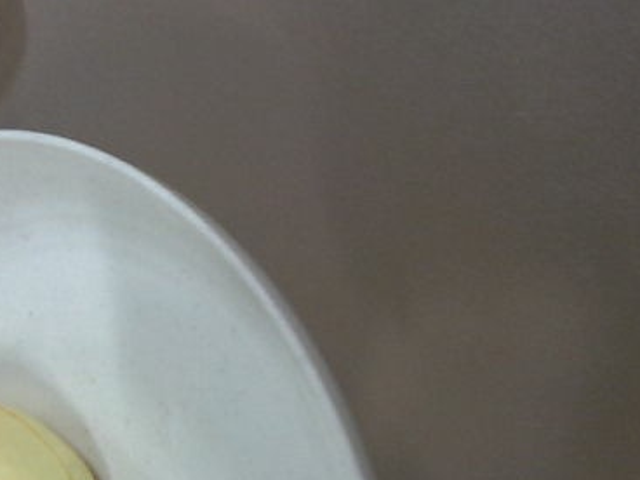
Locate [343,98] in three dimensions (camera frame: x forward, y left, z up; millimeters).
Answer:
(287, -8, 51)

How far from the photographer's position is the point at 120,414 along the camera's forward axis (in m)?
0.20

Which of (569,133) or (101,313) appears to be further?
(569,133)

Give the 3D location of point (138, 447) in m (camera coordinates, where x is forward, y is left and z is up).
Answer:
(0.197, 0.044, -0.050)

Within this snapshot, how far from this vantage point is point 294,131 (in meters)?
0.30

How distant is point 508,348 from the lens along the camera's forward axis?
0.27 meters

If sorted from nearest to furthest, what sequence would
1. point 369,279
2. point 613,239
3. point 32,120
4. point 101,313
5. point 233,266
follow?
point 233,266 < point 101,313 < point 613,239 < point 369,279 < point 32,120

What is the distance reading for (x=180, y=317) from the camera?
0.598 feet

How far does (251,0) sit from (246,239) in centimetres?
9.0

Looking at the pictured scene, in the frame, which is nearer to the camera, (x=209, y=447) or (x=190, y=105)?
(x=209, y=447)

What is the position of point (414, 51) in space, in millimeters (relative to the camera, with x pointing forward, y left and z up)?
(276, -33, 66)

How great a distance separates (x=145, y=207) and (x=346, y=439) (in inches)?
2.58

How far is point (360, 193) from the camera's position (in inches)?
11.31

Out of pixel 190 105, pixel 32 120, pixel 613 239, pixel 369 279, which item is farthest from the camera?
pixel 32 120

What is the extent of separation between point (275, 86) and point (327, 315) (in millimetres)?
87

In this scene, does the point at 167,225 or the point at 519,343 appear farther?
the point at 519,343

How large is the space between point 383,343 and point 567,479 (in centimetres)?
7.4

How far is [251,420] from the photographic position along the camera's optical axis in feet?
0.58

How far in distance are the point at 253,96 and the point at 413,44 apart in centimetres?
6.4

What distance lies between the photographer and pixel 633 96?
25.0 centimetres

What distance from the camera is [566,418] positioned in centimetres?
26.4

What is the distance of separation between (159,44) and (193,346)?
0.17m

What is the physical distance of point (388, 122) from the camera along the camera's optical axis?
0.28 meters
